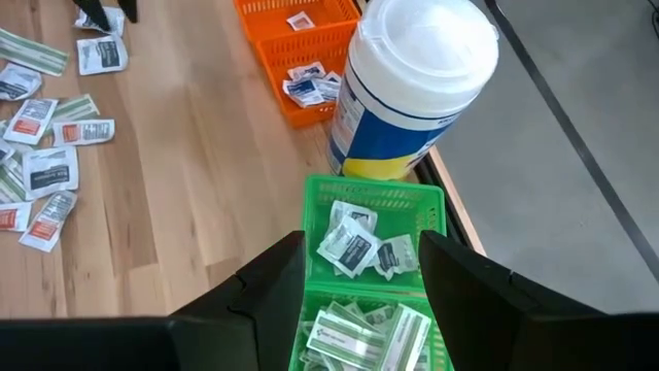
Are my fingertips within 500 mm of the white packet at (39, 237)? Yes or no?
Yes.
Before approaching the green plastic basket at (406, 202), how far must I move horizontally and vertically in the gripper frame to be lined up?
Right 7 cm / down 10 cm.
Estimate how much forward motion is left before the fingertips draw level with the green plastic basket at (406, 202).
26 cm.
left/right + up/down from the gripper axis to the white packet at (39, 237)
Left 32 cm / down 11 cm.
